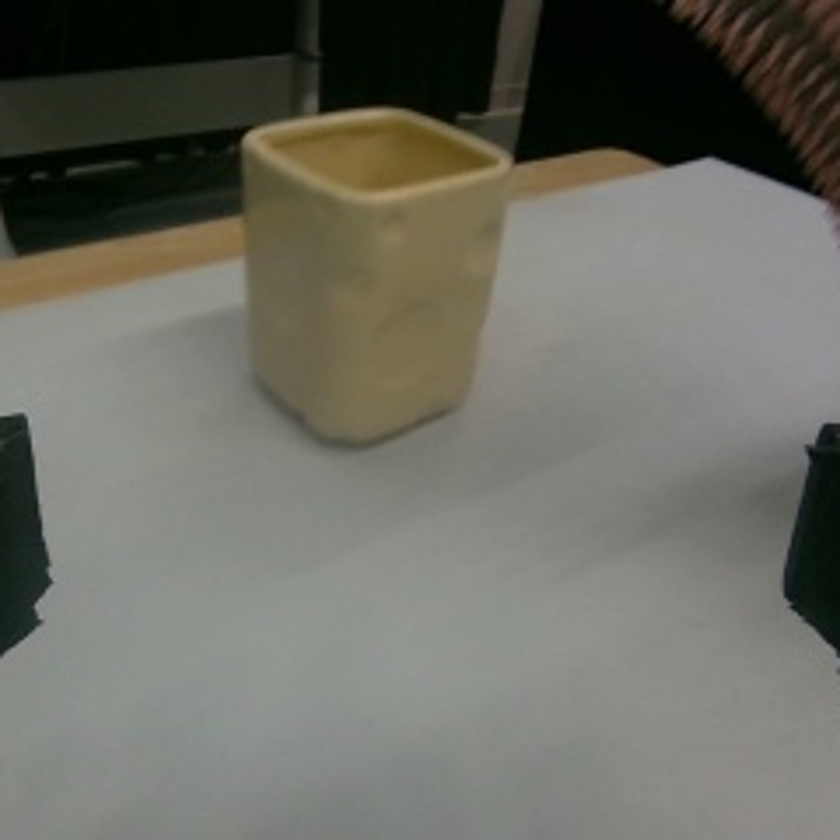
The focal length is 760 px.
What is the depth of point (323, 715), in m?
0.223
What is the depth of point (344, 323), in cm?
27.4
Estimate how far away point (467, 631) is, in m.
0.249
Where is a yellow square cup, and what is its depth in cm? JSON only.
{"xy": [362, 334], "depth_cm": 27.6}
